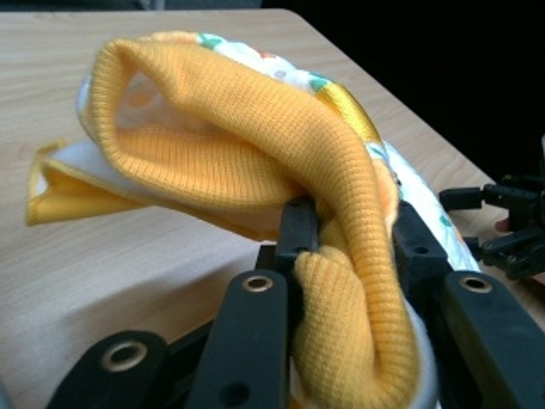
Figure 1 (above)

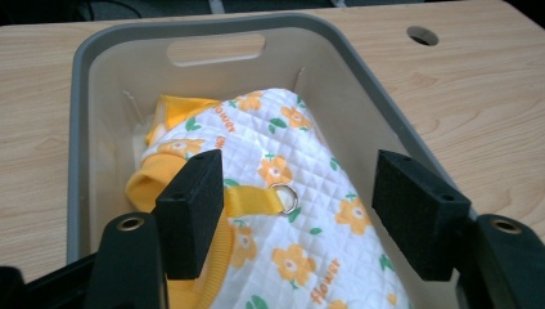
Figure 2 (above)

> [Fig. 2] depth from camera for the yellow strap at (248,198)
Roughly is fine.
Roughly 19 cm
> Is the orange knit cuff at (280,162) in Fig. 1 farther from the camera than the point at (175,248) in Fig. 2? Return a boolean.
True
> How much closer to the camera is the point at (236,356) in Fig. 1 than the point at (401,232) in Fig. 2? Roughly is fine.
3 cm
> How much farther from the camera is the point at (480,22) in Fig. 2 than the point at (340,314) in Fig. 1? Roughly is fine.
39 cm
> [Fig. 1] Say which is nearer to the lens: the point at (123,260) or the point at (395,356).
The point at (395,356)
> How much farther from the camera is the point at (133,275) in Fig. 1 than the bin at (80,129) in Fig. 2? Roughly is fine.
9 cm
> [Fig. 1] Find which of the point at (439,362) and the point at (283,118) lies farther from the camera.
The point at (283,118)
